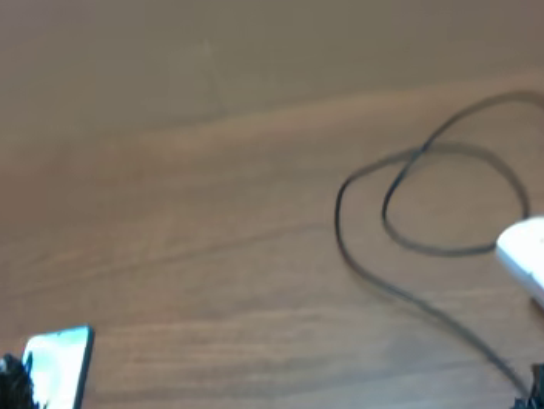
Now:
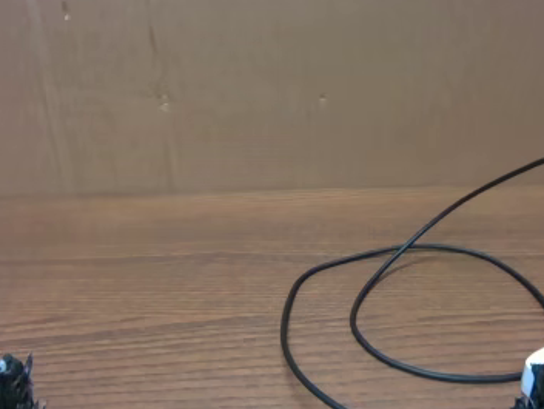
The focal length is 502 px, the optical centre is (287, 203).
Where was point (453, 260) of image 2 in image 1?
[456, 156]
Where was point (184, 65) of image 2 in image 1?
[219, 12]
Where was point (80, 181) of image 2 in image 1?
[150, 116]
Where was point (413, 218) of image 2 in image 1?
[425, 118]
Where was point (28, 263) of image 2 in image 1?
[139, 197]
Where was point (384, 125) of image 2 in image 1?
[395, 38]
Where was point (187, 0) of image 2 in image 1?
out of view
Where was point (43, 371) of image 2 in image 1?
[187, 278]
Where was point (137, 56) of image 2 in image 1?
[179, 10]
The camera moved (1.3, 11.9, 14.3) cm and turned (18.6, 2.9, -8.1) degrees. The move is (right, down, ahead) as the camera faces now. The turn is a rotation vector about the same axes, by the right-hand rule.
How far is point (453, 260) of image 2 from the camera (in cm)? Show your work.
Same point in image 1: (456, 156)
Lens distortion: small
Corrected for the turn = (456, 156) rotated by (-18.6, -2.9, 8.1) degrees = (426, 343)
Parallax in y = 343 - 260 = 83 px
Pixels from centre = 343 - 203 = 140 px
Depth = (focal length × move down - pixels from centre × move ahead) / parallax = (502 × 11.9 - 140 × 14.3) / 83 = (5973.8 - 2002) / 83 = 3971.8 / 83 = 47.9 cm
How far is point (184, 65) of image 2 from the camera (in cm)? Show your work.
Same point in image 1: (219, 12)
Lens distortion: small
Corrected for the turn = (219, 12) rotated by (-18.6, -2.9, 8.1) degrees = (213, 174)
Parallax in y = 174 - 65 = 109 px
Pixels from centre = 174 - 203 = -29 px
Depth = (focal length × move down - pixels from centre × move ahead) / parallax = (502 × 11.9 - (-29) × 14.3) / 109 = (5973.8 - (-414.7)) / 109 = 6388.5 / 109 = 58.6 cm
